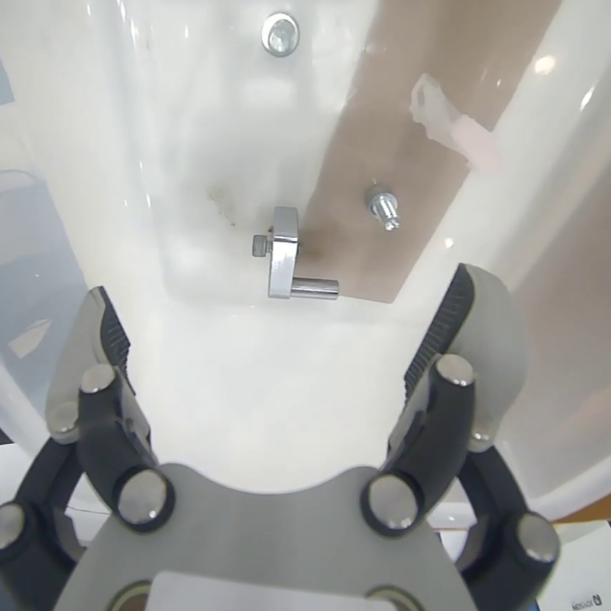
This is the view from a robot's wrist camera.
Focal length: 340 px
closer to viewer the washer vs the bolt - the washer
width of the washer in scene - 1.3 centimeters
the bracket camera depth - 14.5 centimeters
